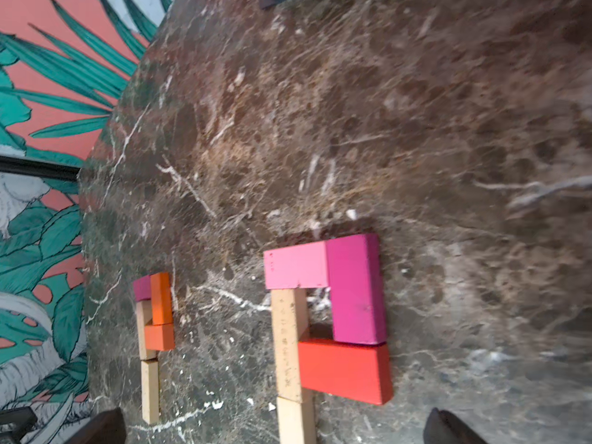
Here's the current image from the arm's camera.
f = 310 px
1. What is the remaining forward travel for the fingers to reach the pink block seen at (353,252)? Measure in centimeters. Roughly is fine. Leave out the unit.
10
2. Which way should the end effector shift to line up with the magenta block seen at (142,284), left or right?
left
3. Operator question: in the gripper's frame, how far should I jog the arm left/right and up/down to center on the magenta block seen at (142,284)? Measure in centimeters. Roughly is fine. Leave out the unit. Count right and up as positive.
[-18, -14]
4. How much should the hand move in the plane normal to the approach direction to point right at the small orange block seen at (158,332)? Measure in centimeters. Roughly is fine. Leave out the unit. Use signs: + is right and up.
[-15, -18]
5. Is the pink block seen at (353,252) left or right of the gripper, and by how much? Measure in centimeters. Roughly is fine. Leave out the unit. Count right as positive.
5
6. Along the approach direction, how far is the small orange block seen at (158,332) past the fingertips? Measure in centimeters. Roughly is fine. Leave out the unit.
24
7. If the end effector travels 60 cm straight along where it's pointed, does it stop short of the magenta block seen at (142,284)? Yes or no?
No.
